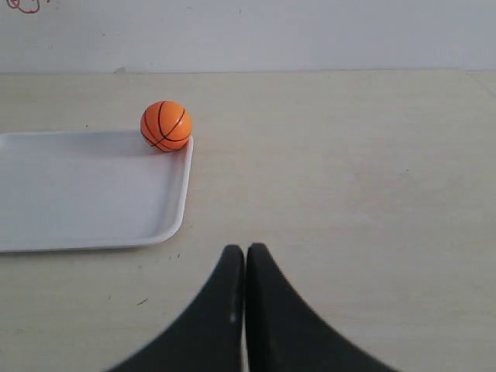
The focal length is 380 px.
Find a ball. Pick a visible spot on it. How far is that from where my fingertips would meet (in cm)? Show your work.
Where the fingertips would meet: at (245, 271), depth: about 12.0 cm
Ball: at (167, 126), depth: about 42.5 cm
Forward = object depth - fingertip depth = 42.5 - 12.0 = 30.5 cm
Right of the fingertips: about -8.8 cm
Down from the fingertips: about -8.0 cm
Distance = sqrt(forward^2 + right^2 + down^2) = sqrt(30.5^2 + (-8.8)^2 + (-8.0)^2) = 32.7 cm
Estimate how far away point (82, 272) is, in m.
0.326
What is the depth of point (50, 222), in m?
0.375
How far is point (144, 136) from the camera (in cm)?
44.1
